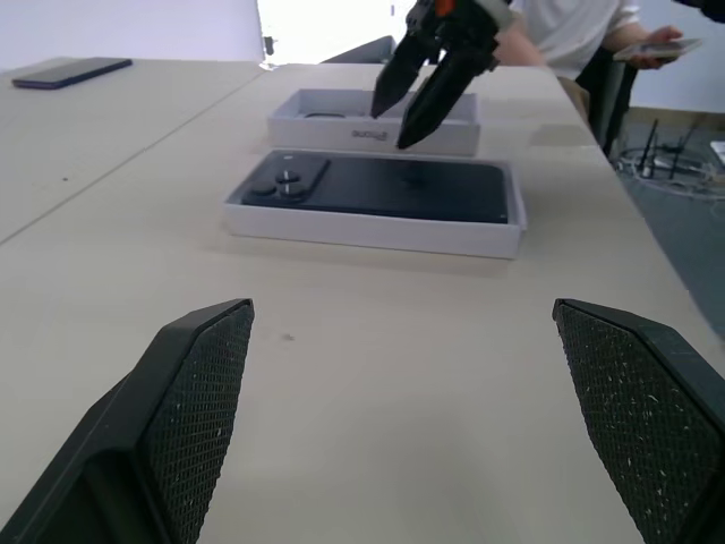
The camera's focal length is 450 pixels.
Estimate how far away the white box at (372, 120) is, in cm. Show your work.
Physical span ≈ 17.0 cm
Opposite edges: (270, 117), (479, 125)
Apparent span = √((479 - 270)² + (125 - 117)²) = 209 px
Distance = focal length × physical span / apparent span = 450 × 17.0 / 209 = 36.6 cm
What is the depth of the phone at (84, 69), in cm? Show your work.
Physical span ≈ 15.1 cm
Opposite edges: (21, 88), (124, 58)
Apparent span = √((124 - 21)² + (88 - 58)²) = 107 px
Distance = focal length × physical span / apparent span = 450 × 15.1 / 107 = 63.5 cm
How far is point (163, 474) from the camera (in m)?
0.06
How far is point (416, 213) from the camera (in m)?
0.24
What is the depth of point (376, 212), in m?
0.25
